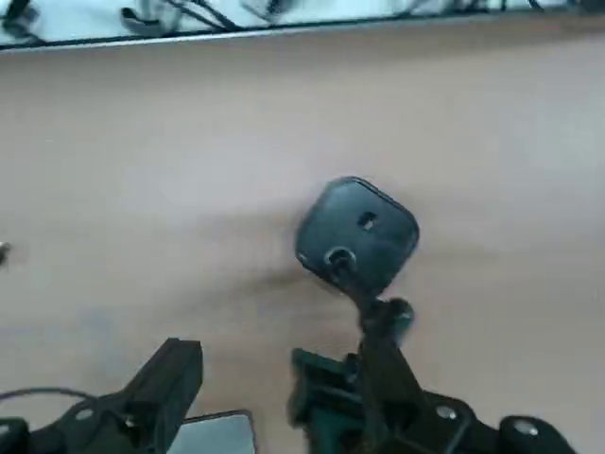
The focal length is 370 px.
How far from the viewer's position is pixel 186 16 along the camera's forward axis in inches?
15.77

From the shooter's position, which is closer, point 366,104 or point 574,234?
point 366,104

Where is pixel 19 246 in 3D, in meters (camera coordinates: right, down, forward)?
(-0.320, 0.017, 0.405)

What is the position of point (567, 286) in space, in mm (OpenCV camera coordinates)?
(337, 71, 466)

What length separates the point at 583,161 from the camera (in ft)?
1.486

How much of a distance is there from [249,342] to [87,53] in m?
0.371

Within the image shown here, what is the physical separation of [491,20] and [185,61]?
0.359m

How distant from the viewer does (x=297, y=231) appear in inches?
16.48

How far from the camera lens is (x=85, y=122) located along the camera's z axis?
0.400 meters

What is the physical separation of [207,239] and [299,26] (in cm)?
26.7

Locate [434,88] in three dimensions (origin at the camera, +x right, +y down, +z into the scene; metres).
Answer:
(0.152, -0.169, 0.430)

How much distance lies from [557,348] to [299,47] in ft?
1.628

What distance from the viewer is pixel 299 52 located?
413 mm

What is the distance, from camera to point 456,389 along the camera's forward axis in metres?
0.465

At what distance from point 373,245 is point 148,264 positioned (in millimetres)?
259

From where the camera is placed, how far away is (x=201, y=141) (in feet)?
1.354

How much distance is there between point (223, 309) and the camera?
0.431m

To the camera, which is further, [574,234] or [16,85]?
[574,234]

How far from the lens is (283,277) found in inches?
17.08

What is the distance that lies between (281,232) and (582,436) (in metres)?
0.485

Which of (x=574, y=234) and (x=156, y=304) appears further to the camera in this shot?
(x=574, y=234)
